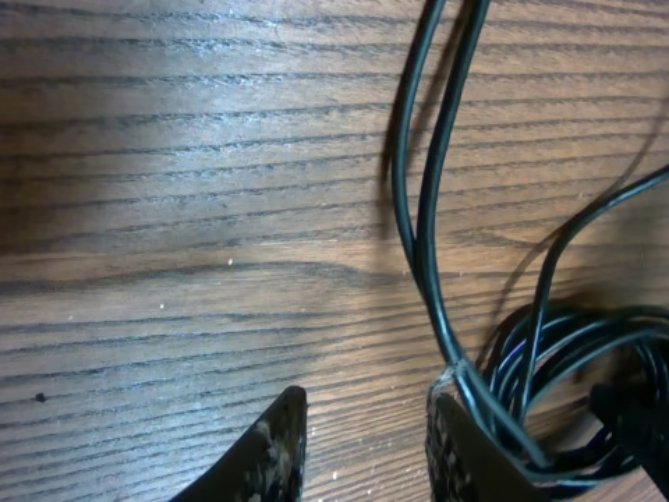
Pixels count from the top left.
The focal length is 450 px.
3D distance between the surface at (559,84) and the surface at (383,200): 7.7 cm
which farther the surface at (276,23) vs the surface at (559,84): the surface at (559,84)
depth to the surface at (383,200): 13.3 cm
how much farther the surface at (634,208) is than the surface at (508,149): 4.0 cm
